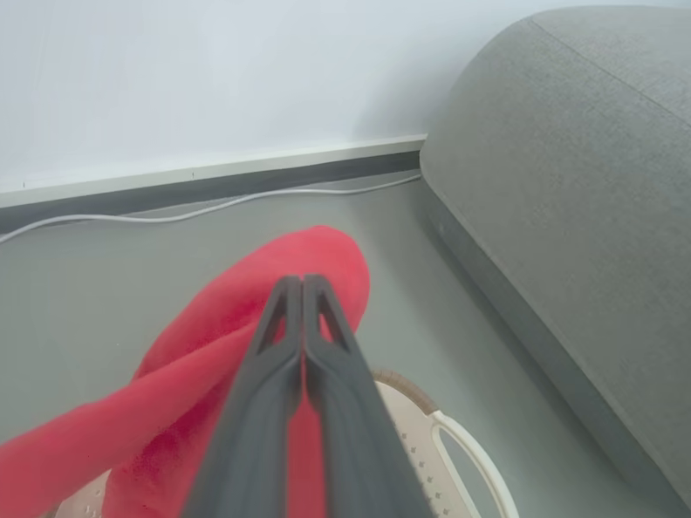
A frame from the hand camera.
How long would a straight line from pixel 38,362 to pixel 514,331 be, in inches? Tell me briefly. 22.3 in or so.
How far apart are pixel 378,81 and pixel 98,364 in real space, point to point, in inches? Tell me briefly. It's about 20.9 in.
How distant is pixel 262,96 from pixel 170,125, in inches? Tell me briefly. Just about 5.0 in.
checking depth order, pixel 514,331 or pixel 38,362 nearer the camera? Tell me briefly. pixel 38,362
Is pixel 98,364 at a shallower depth than pixel 486,293? Return a boolean. True
distance camera pixel 378,81
Use inches. Tell me briefly. That's 24.8 in.
What's the depth of pixel 170,125 in this frame, in inches? Tell me briefly. About 21.1 in.
How far is pixel 262,96 from me, looking through this camera, in inches? Tell me briefly. Roughly 22.2 in.
